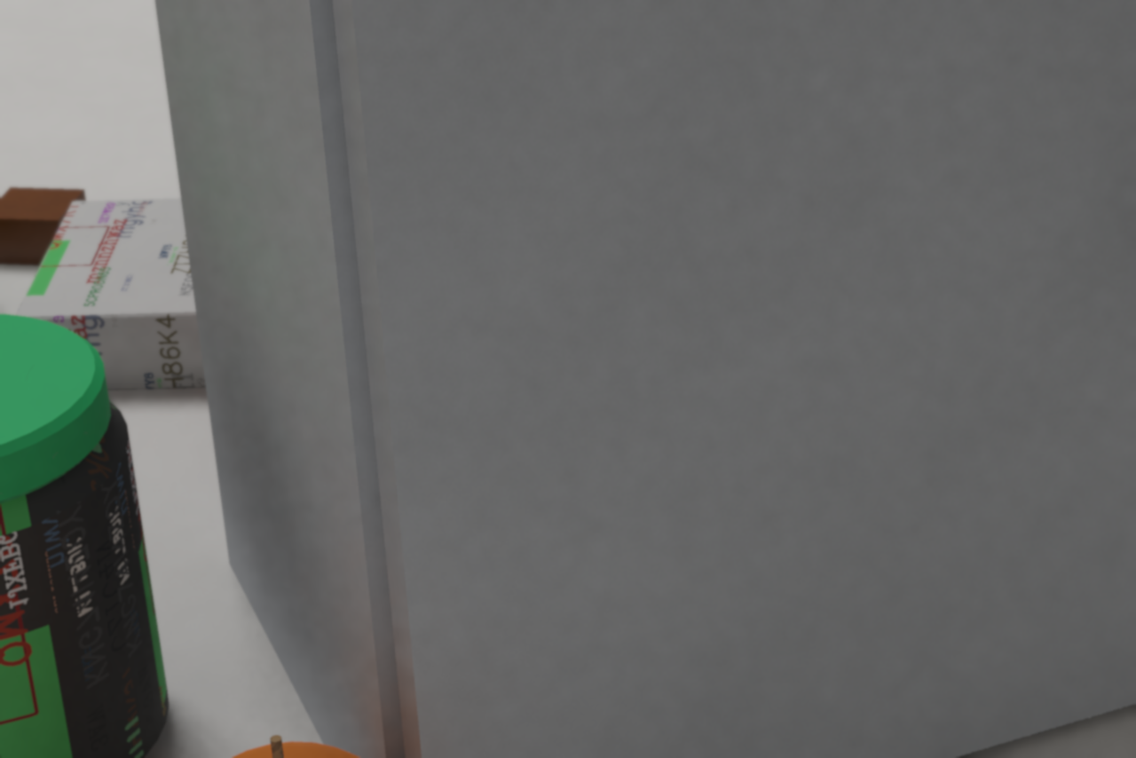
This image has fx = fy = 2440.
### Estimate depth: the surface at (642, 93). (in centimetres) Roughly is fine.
49 centimetres

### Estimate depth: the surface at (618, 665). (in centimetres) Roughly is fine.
55 centimetres

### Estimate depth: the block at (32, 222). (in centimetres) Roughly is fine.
88 centimetres

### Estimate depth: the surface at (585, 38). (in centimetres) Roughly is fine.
48 centimetres

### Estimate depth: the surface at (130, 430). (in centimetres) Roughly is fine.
78 centimetres

